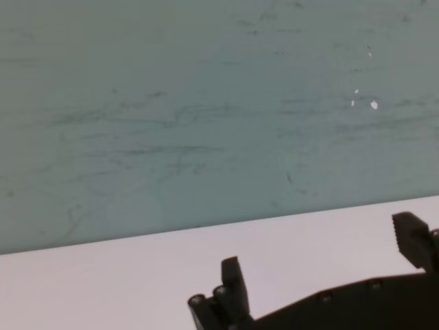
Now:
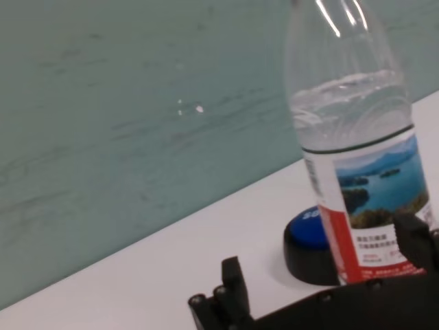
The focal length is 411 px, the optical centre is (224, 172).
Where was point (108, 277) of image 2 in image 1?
[239, 241]
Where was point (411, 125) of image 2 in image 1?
out of view
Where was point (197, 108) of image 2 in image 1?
[372, 103]
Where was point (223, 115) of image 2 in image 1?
[397, 118]
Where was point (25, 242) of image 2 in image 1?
[176, 184]
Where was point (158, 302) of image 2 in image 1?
[288, 284]
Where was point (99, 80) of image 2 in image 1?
[287, 52]
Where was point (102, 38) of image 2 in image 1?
[303, 11]
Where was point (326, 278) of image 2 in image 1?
out of view
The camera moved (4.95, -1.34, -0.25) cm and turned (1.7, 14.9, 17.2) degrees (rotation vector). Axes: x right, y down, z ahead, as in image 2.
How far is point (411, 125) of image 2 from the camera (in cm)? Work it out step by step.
Same point in image 1: out of view, so can't triangulate
Depth ≈ 21.6 cm
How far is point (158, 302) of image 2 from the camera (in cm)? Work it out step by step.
Same point in image 1: (288, 284)
Lens distortion: small
With the camera's turn undone = (288, 284) rotated by (-1.7, -14.9, -17.2) degrees = (214, 287)
Parallax in x = 214 − 158 = 56 px
Pixels from centre = 214 − 224 = -10 px
Depth = (focal length × move right − pixels from centre × move ahead) / parallax = (411 × 4.95 − (-10) × (-0.25)) / 56 = (2034.45 − 2.5) / 56 = 2031.95 / 56 = 36.3 cm
